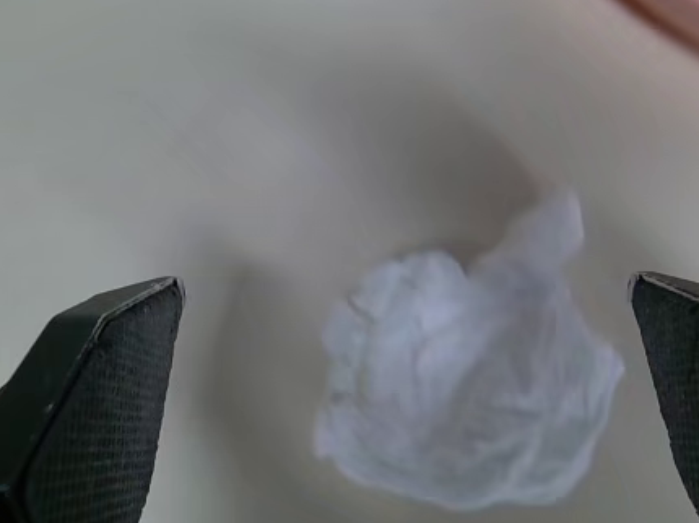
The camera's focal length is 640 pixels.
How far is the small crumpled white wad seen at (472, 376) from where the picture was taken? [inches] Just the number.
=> 4.3
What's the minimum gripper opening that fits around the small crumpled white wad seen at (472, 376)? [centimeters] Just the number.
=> 5.2
